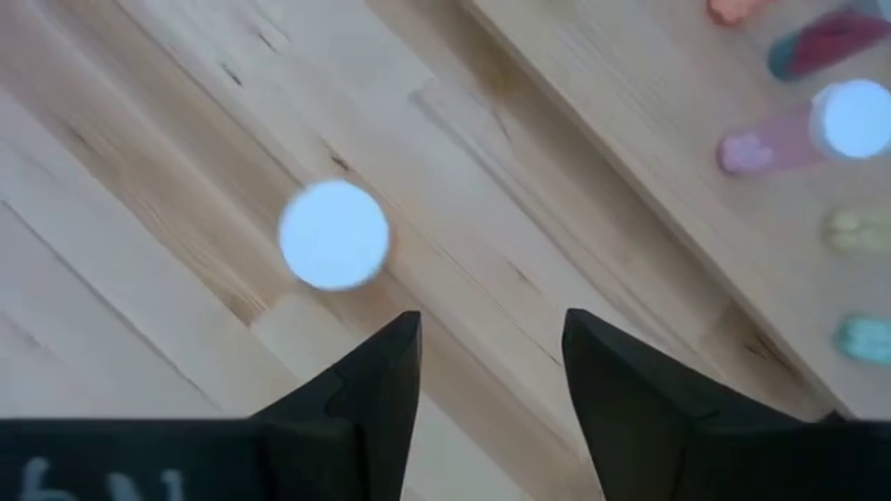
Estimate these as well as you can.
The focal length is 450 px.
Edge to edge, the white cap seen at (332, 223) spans 0.045 meters.
